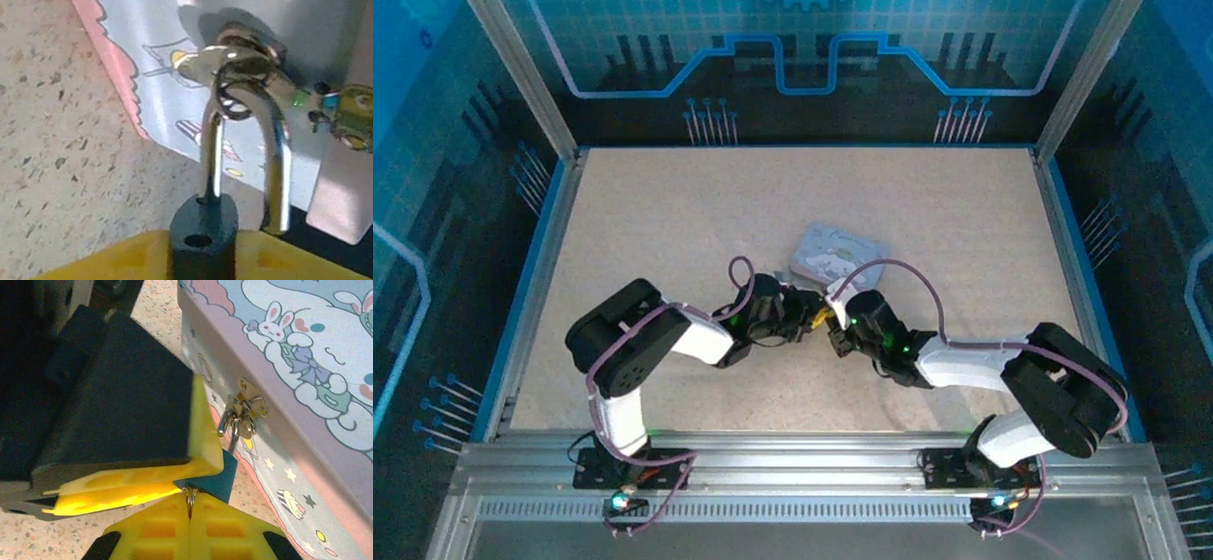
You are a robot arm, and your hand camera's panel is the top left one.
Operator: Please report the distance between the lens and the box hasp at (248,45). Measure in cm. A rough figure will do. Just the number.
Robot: 9
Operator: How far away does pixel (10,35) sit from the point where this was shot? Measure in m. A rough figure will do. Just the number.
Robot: 0.10
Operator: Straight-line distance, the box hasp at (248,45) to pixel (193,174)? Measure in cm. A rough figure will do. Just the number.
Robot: 17
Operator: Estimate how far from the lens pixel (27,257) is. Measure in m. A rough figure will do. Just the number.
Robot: 0.14
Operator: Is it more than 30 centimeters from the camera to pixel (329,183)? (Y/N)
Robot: N
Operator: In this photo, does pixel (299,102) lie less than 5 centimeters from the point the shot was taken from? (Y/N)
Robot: N
